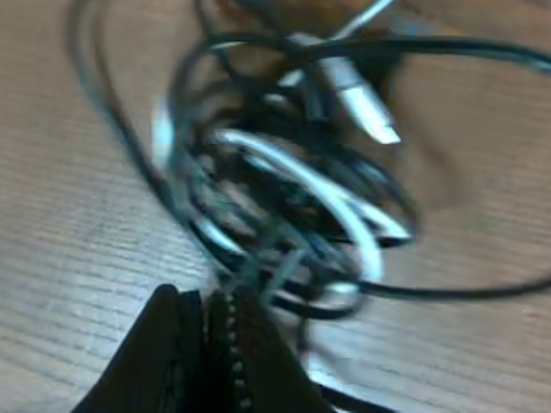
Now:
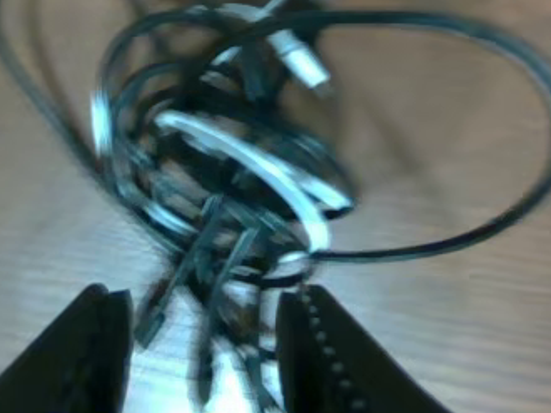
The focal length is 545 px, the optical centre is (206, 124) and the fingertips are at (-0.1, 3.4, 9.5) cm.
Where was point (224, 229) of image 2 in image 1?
[274, 251]
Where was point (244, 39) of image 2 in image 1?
[309, 62]
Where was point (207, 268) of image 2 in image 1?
[255, 289]
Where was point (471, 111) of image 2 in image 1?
[533, 146]
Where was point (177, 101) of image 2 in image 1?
[239, 120]
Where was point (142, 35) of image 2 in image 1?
[209, 54]
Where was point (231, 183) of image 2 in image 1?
[287, 204]
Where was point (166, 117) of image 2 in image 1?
[226, 135]
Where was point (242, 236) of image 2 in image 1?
[288, 259]
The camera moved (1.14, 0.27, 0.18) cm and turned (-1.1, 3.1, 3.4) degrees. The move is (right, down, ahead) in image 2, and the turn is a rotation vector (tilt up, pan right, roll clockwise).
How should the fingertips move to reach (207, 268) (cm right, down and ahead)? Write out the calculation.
In image 1: (255, 289)
Lens distortion: small
Without the rotation = (255, 289) rotated by (1.1, -3.1, -3.4) degrees = (235, 275)
Shift in x = 235 - 207 = 28 px
Pixels from centre = 235 - 206 = 29 px
Depth = (focal length × move right - pixels from centre × move ahead) / shift = (545 × 1.14 - 29 × 0.18) / 28 = (621.3 - 5.22) / 28 = 616.08 / 28 = 22.0 cm
Right of the camera = (x - centre x) × depth / focal length = (207 - 206) × 22.0 / 545 = 0.0 cm
Down from the camera = (y - centre y) × depth / focal length = (268 - 124) × 22.0 / 545 = 5.8 cm
From the fingertips = (right, down, depth) - fingertips = (0.0, 5.8, 22.0) - (-0.1, 3.4, 9.5) = (0.1, 2.4, 12.5) cm
Is that point where the fingertips would close? no
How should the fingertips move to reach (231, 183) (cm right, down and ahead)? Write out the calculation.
In image 1: (287, 204)
Lens distortion: small
Without the rotation = (287, 204) rotated by (1.1, -3.1, -3.4) degrees = (261, 189)
Shift in x = 261 - 231 = 30 px
Pixels from centre = 261 - 206 = 55 px
Depth = (focal length × move right - pixels from centre × move ahead) / shift = (545 × 1.14 - 55 × 0.18) / 30 = (621.3 - 9.9) / 30 = 611.4 / 30 = 20.4 cm
Right of the camera = (x - centre x) × depth / focal length = (231 - 206) × 20.4 / 545 = 0.9 cm
Down from the camera = (y - centre y) × depth / focal length = (183 - 124) × 20.4 / 545 = 2.2 cm
From the fingertips = (right, down, depth) - fingertips = (0.9, 2.2, 20.4) - (-0.1, 3.4, 9.5) = (1.0, -1.2, 10.9) cm
Is that point where the fingertips would close? no
